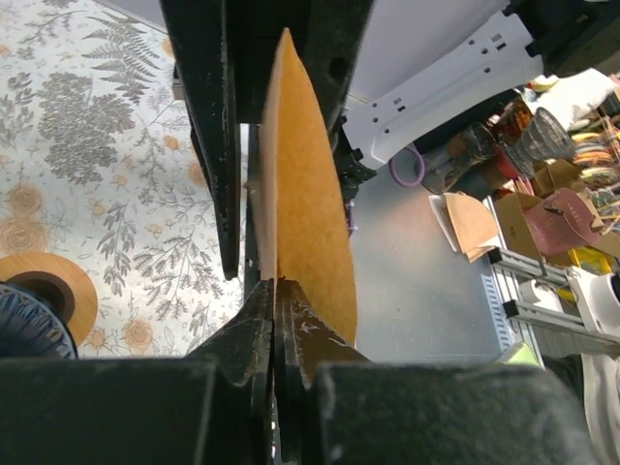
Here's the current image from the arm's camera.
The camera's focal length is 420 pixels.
[request] Is pixel <118, 123> or is pixel <609, 357> the farther one from the camera?
[reply] Pixel <609, 357>.
[request] Compared to pixel <107, 251>, how much farther from the lens is pixel <419, 275>?
[reply] Around 28.1cm deeper.
[request] What's the camera depth reading for pixel <357, 160>?
[reply] It's about 47.1cm away.
[request] What distance is pixel <507, 238> from the camera at?
[reply] 262.5cm from the camera.
[request] How much is the distance from pixel <507, 238> to pixel <118, 123>?
[reply] They're about 257.9cm apart.
[request] What distance is pixel <86, 172> from the camera at?
[reply] 44.2cm or so.
